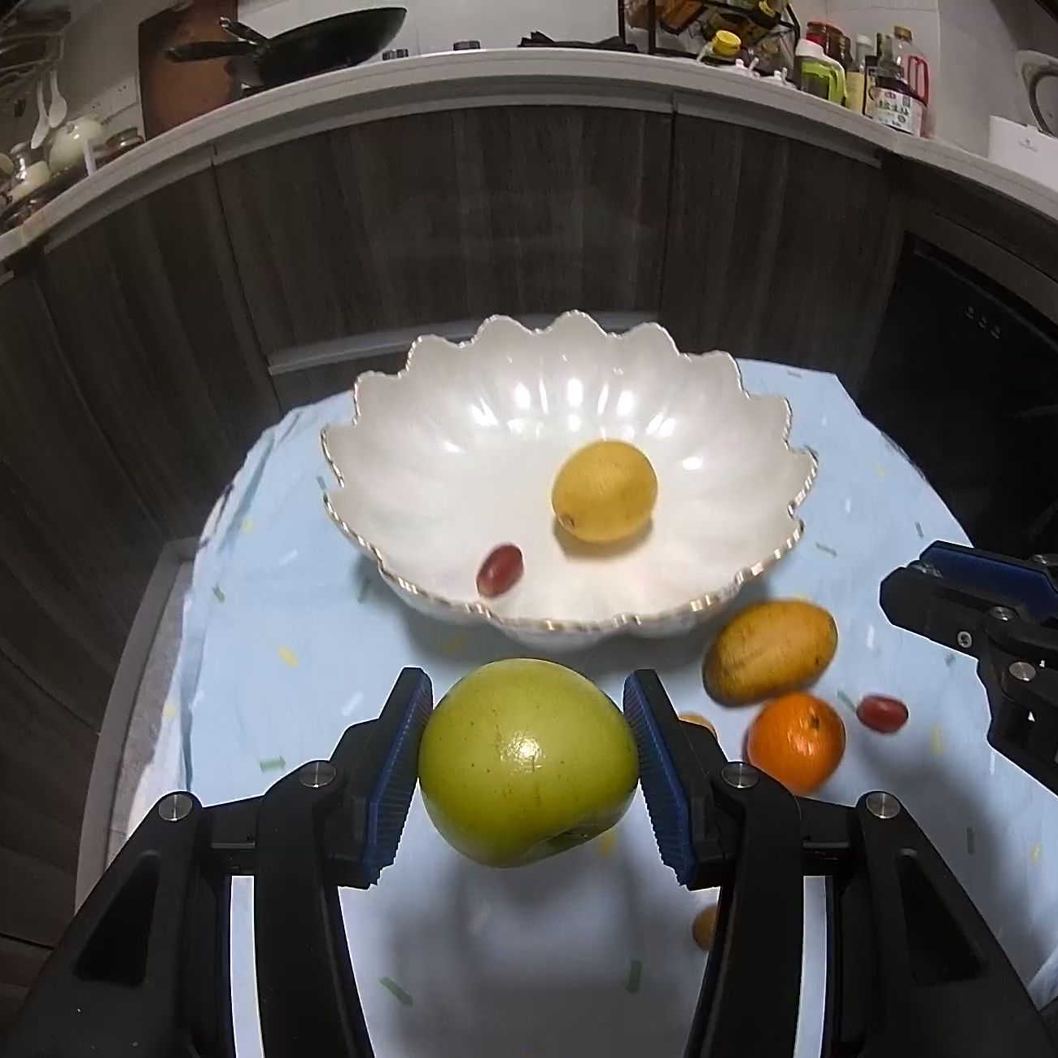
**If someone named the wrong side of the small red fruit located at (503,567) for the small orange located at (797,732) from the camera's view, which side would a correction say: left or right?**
right

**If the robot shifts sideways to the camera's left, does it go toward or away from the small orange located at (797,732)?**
away from

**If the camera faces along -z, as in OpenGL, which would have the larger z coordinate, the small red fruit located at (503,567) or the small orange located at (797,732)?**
the small orange

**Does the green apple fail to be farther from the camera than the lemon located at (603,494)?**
yes

